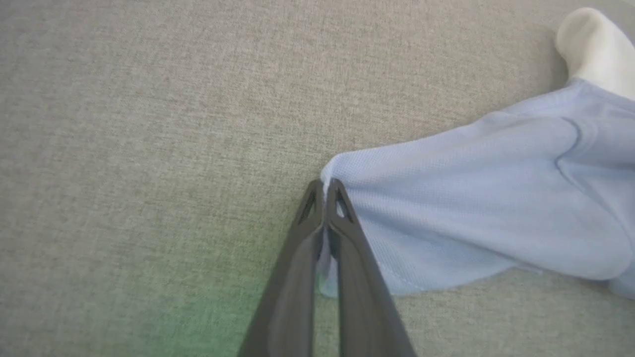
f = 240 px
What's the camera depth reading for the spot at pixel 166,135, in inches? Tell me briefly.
Estimated at 4.3 inches.

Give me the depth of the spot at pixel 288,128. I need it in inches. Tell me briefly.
About 4.6 inches.

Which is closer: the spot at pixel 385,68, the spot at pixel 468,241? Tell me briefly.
I'd say the spot at pixel 468,241.

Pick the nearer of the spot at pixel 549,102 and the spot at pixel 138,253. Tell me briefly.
I'd say the spot at pixel 138,253.

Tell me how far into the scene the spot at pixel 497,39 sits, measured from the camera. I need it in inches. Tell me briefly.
The camera is 6.1 inches from the spot at pixel 497,39.

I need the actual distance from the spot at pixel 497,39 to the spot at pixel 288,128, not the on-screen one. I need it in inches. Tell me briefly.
Close to 6.1 inches.

